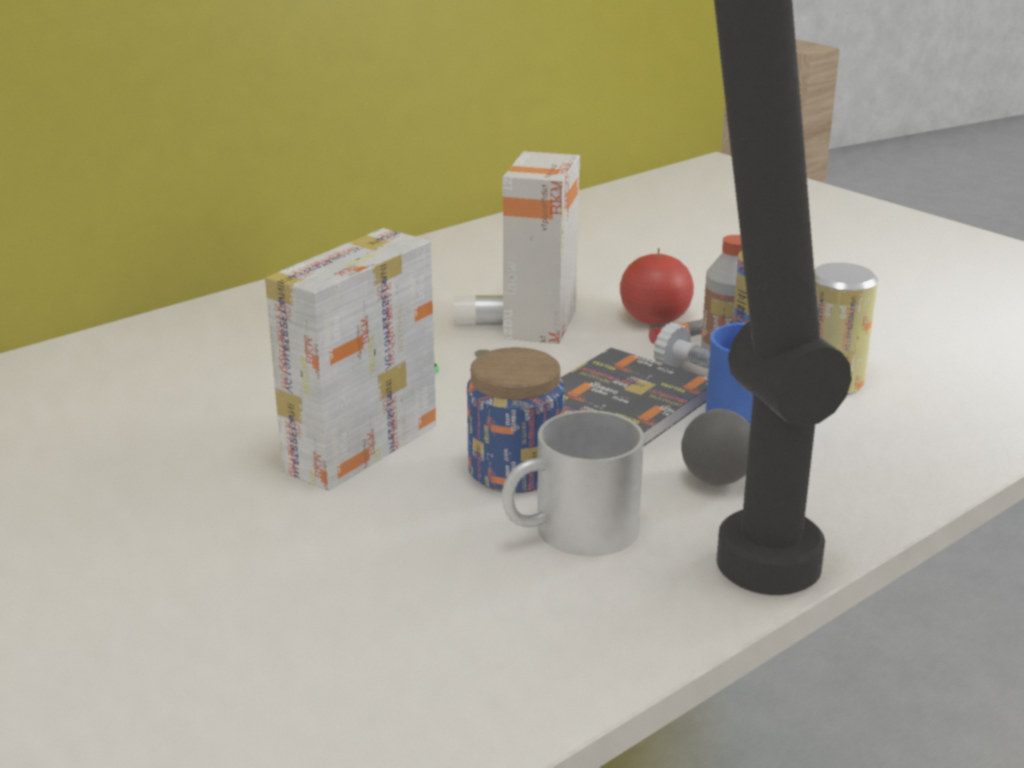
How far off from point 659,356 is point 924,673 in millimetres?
1020

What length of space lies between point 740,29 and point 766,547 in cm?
40.6

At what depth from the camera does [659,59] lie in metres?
1.950

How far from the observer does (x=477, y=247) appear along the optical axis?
1.725 meters

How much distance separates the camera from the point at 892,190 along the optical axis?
4298 millimetres

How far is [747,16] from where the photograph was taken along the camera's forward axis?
0.835 m

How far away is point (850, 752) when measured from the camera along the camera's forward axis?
6.426 ft

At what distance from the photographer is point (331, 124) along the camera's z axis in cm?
161.5

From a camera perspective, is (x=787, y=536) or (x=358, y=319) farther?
(x=358, y=319)

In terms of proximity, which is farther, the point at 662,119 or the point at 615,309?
the point at 662,119

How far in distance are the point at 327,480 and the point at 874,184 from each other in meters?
3.532

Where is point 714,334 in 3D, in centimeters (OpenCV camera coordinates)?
(19.4, -4.7, 127.5)

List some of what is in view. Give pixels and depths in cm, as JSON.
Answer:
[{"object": "ball", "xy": [716, 447], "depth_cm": 114.9}, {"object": "mug", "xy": [584, 488], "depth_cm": 106.0}]

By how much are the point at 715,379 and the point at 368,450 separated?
0.335 m

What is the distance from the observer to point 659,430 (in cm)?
127.1

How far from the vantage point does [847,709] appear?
204.4 centimetres

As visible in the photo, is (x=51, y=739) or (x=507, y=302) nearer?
(x=51, y=739)

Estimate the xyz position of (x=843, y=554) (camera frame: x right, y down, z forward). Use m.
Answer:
(0.272, 0.140, 1.090)
